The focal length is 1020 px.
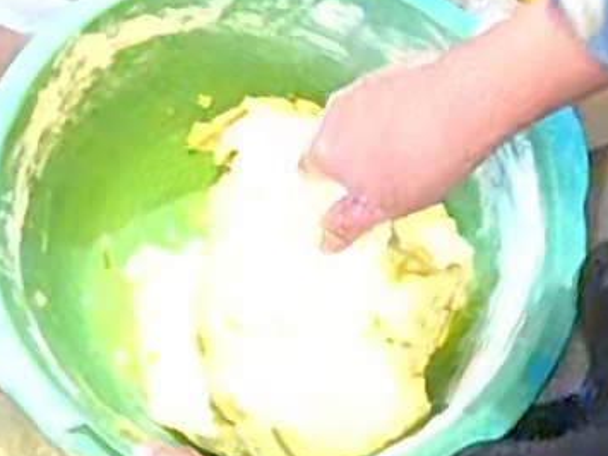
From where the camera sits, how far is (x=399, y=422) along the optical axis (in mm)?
490

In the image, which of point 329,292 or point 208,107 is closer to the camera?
point 329,292

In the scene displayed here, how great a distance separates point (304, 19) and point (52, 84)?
144 millimetres

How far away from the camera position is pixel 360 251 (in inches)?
20.33

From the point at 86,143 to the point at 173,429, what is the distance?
17.2 centimetres

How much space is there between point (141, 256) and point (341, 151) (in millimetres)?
167

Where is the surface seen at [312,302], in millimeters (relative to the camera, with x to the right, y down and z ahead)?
(4, 38, 518)

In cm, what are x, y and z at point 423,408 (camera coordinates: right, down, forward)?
(5.8, 8.7, 49.6)

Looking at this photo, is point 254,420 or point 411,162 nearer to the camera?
point 411,162

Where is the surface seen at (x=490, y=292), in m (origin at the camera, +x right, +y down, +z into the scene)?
(0.099, 0.034, 0.545)

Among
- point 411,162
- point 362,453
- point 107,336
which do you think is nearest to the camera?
point 411,162

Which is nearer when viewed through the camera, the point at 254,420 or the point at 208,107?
the point at 254,420

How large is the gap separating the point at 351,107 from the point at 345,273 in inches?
3.69

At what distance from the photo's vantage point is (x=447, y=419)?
0.49m

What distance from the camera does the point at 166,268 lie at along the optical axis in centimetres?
57.3

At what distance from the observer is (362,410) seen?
19.35 inches

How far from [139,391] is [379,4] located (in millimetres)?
244

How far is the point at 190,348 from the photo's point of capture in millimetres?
544

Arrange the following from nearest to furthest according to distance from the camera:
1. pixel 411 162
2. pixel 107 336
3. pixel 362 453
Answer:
1. pixel 411 162
2. pixel 362 453
3. pixel 107 336

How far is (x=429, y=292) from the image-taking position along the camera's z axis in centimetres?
51.8

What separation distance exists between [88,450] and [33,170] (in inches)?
6.05

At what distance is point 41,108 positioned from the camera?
1.681 ft

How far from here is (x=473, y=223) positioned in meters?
0.57
